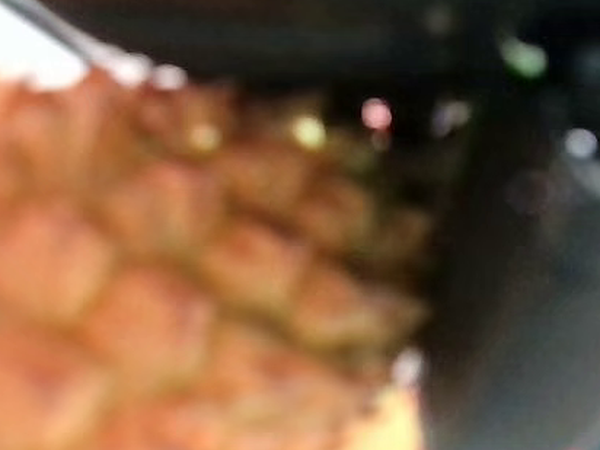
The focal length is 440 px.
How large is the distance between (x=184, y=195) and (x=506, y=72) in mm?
53

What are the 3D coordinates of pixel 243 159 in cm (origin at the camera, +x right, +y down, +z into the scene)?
(-0.9, -1.1, 7.8)

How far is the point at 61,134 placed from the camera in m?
0.088

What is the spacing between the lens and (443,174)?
7.6 cm

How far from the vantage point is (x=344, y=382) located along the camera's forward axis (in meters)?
0.078

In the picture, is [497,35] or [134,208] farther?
[134,208]

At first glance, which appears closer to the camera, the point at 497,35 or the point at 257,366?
the point at 497,35

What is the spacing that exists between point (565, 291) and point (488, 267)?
0.037 feet

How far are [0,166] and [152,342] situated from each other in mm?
43

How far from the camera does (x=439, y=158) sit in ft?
0.256

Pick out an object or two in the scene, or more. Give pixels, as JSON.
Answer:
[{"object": "orange skin", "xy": [117, 309]}]

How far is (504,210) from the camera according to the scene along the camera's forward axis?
0.056 meters

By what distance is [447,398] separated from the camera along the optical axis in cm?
6.9

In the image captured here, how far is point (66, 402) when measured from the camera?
0.241 feet

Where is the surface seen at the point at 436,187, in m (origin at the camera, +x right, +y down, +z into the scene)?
(0.025, -0.007, 0.078)

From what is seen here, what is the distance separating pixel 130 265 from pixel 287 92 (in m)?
0.037

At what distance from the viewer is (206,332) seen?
0.074 metres
